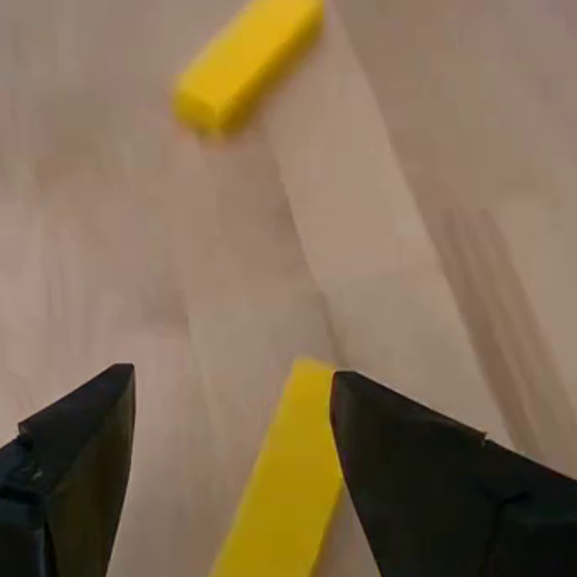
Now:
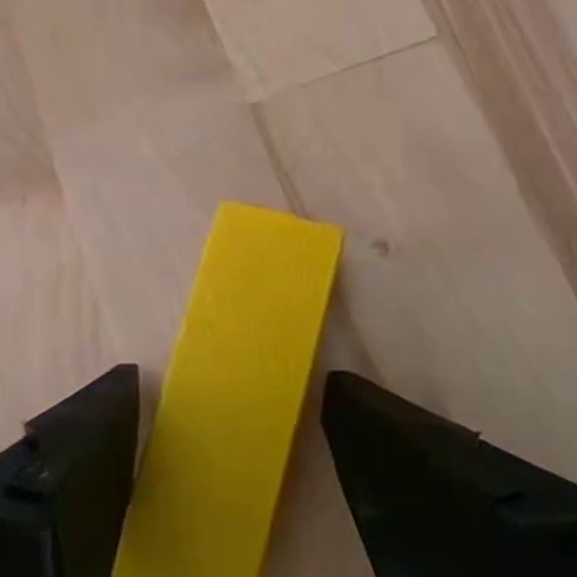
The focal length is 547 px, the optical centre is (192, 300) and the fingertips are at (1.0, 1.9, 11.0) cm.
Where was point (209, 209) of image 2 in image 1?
[285, 355]
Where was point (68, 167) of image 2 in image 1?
[195, 314]
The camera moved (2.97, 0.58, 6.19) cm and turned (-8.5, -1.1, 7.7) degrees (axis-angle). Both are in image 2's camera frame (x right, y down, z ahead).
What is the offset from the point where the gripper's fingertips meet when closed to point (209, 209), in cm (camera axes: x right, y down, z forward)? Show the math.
In image 1: (285, 355)
Lens distortion: small
Without the rotation = (285, 355) rotated by (8.5, 1.1, -7.7) degrees = (297, 260)
Parallax in x = 297 − 209 = 88 px
Pixels from centre = 297 − 192 = 105 px
Depth = (focal length × move right − pixels from centre × move ahead) ÷ parallax = (547 × 2.97 − 105 × 6.19) ÷ 88 = (1624.59 − 649.95) ÷ 88 = 974.64 ÷ 88 = 11.1 cm
Right of the camera = (x − centre x) × depth ÷ focal length = (209 − 192) × 11.1 ÷ 547 = 0.3 cm
Down from the camera = (y − centre y) × depth ÷ focal length = (209 − 300) × 11.1 ÷ 547 = -1.8 cm
From the fingertips = (right, down, depth) − fingertips = (0.3, -1.8, 11.1) − (1.0, 1.9, 11.0) = (-0.7, -3.7, 0.1) cm
Between the fingers? no
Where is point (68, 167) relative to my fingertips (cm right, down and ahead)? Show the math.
In image 1: (195, 314)
Lens distortion: small
Without the rotation = (195, 314) rotated by (8.5, 1.1, -7.7) degrees = (202, 231)
Parallax in x = 202 − 68 = 134 px
Pixels from centre = 202 − 192 = 10 px
Depth = (focal length × move right − pixels from centre × move ahead) ÷ parallax = (547 × 2.97 − 10 × 6.19) ÷ 134 = (1624.59 − 61.9) ÷ 134 = 1562.69 ÷ 134 = 11.7 cm
Right of the camera = (x − centre x) × depth ÷ focal length = (68 − 192) × 11.7 ÷ 547 = -2.7 cm
Down from the camera = (y − centre y) × depth ÷ focal length = (167 − 300) × 11.7 ÷ 547 = -2.8 cm
From the fingertips = (right, down, depth) − fingertips = (-2.7, -2.8, 11.7) − (1.0, 1.9, 11.0) = (-3.7, -4.7, 0.7) cm
Between the fingers? no
